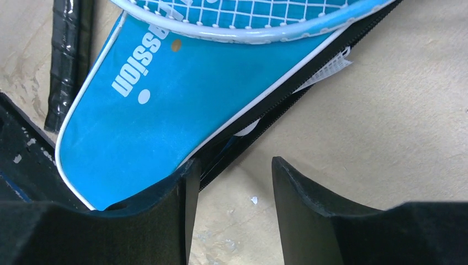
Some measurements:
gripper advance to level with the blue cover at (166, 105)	26 mm
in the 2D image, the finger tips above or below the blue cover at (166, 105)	Below
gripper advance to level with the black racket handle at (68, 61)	81 mm
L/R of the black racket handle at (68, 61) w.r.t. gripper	Left
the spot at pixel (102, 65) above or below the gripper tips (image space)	Above
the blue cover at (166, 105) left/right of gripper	Left
